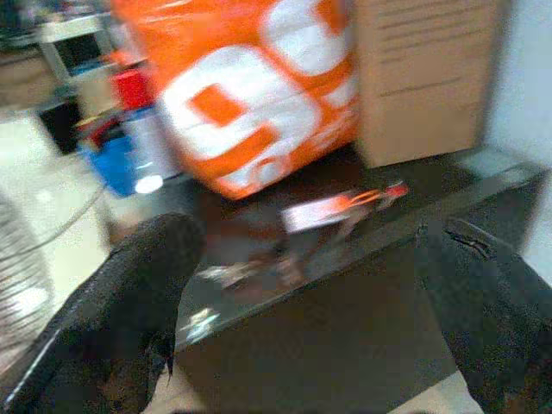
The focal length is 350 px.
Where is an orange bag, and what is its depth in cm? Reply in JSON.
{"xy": [259, 86], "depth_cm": 44.9}
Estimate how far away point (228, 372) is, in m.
0.392
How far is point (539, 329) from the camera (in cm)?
6.1
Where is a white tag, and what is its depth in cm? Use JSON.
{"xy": [307, 213], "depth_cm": 47.2}
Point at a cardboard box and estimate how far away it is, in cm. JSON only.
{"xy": [423, 74], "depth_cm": 45.5}
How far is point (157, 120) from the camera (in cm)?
54.6
